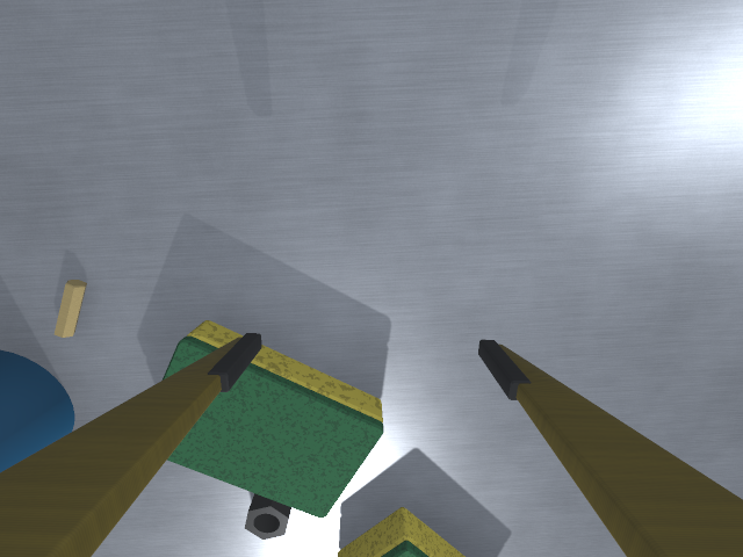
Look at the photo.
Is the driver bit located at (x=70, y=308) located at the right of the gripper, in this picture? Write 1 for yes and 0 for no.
0
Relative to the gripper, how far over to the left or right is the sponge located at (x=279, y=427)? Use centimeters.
The side offset from the fingertips to the sponge located at (x=279, y=427) works out to 4.7 cm left.
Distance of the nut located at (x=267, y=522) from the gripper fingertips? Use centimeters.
From the end effector fingertips to the nut located at (x=267, y=522) it is 16.5 cm.
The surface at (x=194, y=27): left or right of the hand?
The surface at (x=194, y=27) lies to the gripper's left.
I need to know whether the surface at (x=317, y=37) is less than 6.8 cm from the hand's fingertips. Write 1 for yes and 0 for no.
0
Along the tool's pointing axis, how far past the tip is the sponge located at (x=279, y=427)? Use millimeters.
To be level with the sponge located at (x=279, y=427), the gripper must still advance 16 mm.
